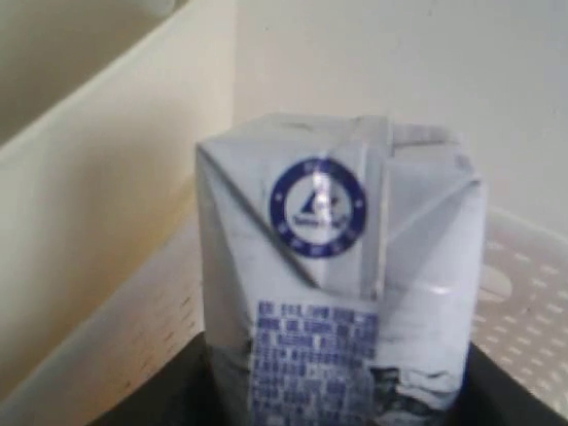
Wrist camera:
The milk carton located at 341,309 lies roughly 48 millimeters from the fingertips.
